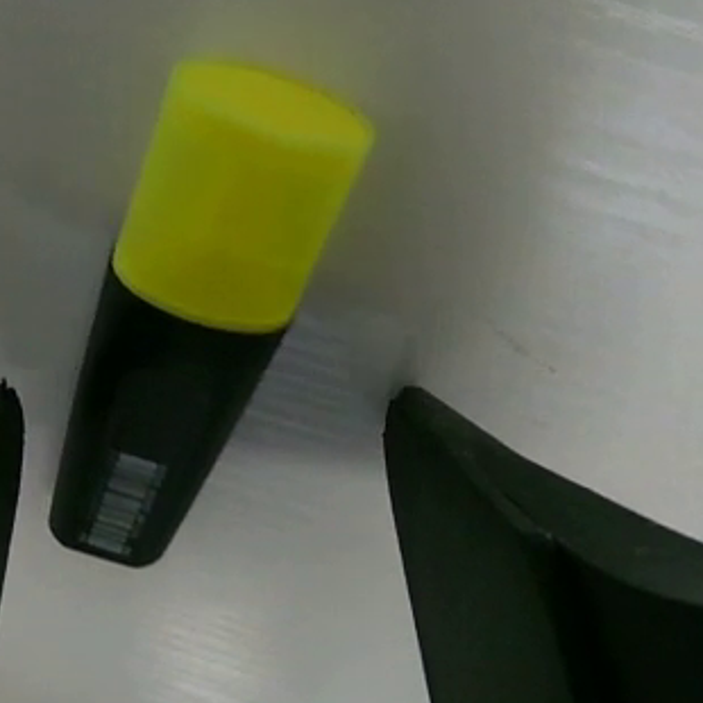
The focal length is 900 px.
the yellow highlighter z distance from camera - 4in
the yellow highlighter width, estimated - 1in
